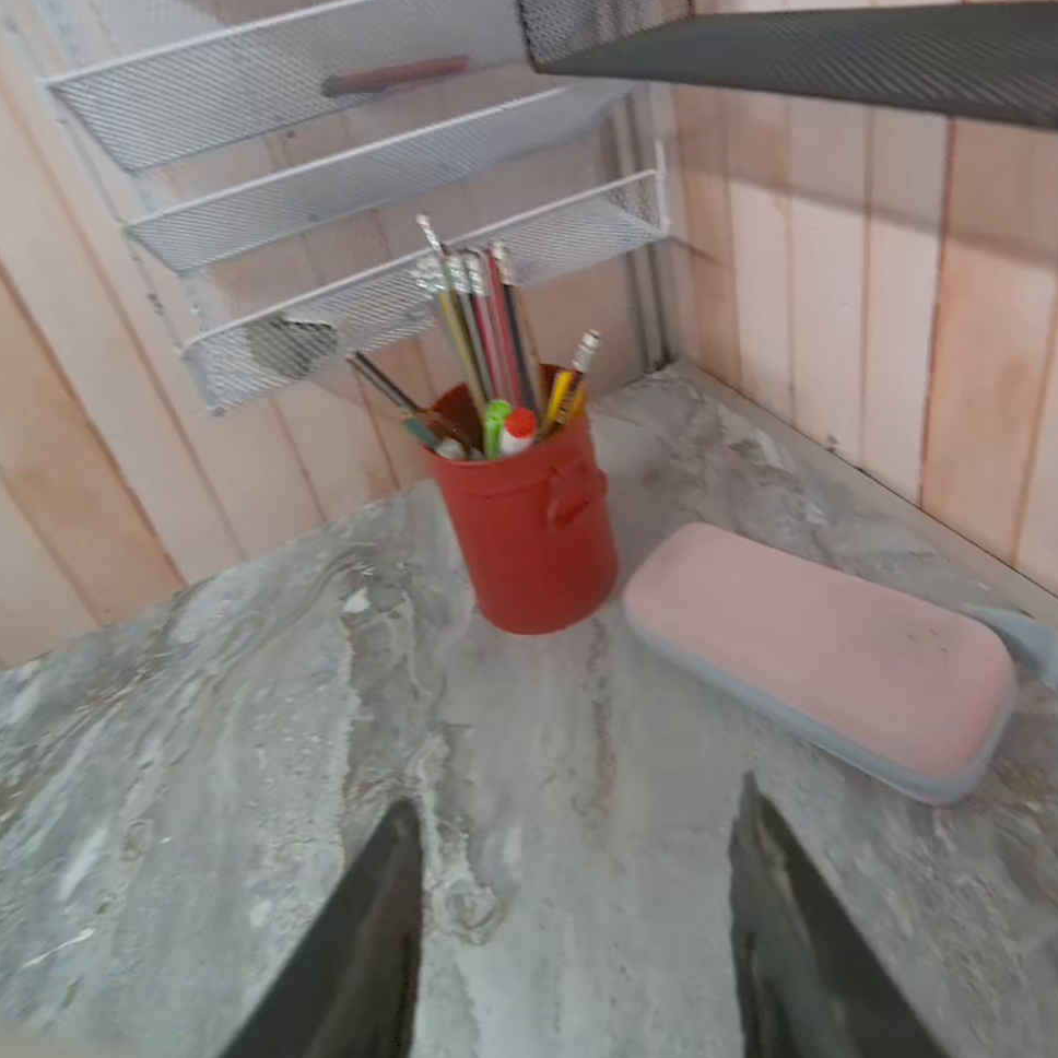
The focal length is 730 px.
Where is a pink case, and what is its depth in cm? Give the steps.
Pixel: (841, 655)
Edge pixels: (654, 553), (998, 737)
Apparent span = √((998 - 654)² + (737 - 553)²) = 390 px
Physical span ≈ 17.2 cm
Depth = focal length · physical span / apparent span = 730 · 17.2 / 390 = 32.2 cm
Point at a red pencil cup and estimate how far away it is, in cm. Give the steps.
Pixel: (528, 504)
Edge pixels: (464, 553), (606, 510)
Apparent span = √((606 - 464)² + (553 - 510)²) = 148 px
Physical span ≈ 8.2 cm
Depth = focal length · physical span / apparent span = 730 · 8.2 / 148 = 40.4 cm
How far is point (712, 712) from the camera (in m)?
0.358
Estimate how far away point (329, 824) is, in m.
0.351
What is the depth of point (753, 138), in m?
0.497
